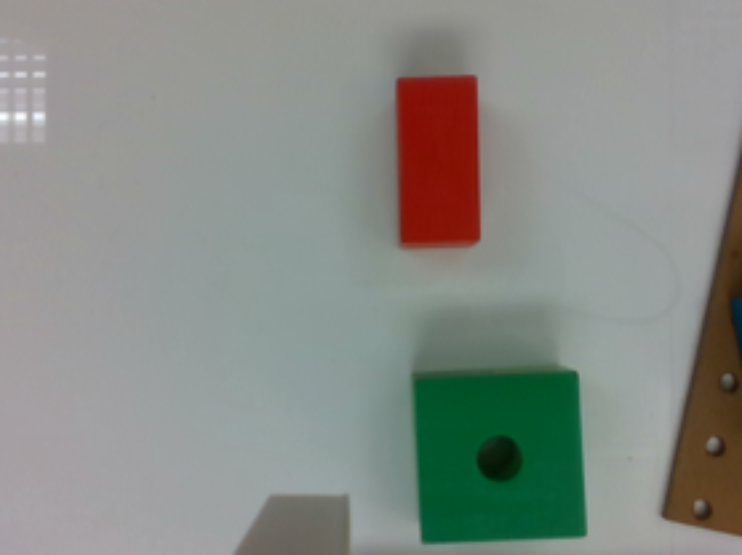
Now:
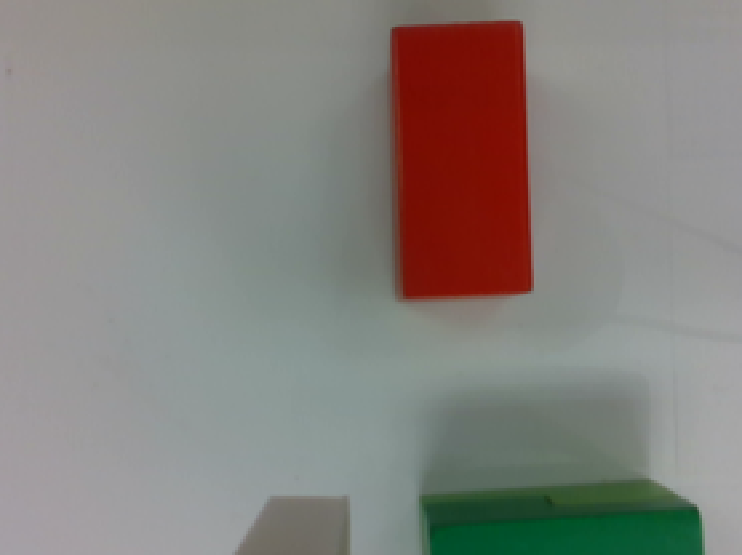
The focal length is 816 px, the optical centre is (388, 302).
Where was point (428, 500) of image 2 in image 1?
[416, 374]
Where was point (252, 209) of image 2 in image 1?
[307, 189]
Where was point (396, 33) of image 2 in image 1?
[399, 81]
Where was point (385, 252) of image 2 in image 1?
[391, 217]
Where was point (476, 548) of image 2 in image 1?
[442, 393]
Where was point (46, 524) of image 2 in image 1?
[177, 385]
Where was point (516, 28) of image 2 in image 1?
[473, 80]
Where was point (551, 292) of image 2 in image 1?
[498, 243]
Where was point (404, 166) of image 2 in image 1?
[402, 163]
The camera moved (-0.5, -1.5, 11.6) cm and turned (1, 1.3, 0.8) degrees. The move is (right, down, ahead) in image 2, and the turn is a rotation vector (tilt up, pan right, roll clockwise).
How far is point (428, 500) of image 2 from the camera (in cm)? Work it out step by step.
In image 1: (416, 374)
Lens distortion: small
With the camera's turn undone = (416, 374) rotated by (-1, -1.3, -0.8) degrees = (399, 388)
Disparity in y = 388 - 500 = -112 px
Pixels from centre = 388 - 302 = 86 px
Depth = (focal length · move down - pixels from centre · move ahead) / disparity = (816 · (-1.5) - 86 · 11.6) / (-112) = (-1224 - 997.6) / (-112) = -2221.6 / (-112) = 19.8 cm
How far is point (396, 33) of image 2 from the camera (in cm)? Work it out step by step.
In image 1: (399, 81)
Lens distortion: small
With the camera's turn undone = (399, 81) rotated by (-1, -1.3, -0.8) degrees = (378, 96)
Disparity in y = 96 - 33 = 63 px
Pixels from centre = 96 - 302 = -206 px
Depth = (focal length · move down - pixels from centre · move ahead) / disparity = (816 · (-1.5) - (-206) · 11.6) / 63 = (-1224 - (-2389.6)) / 63 = 1165.6 / 63 = 18.5 cm
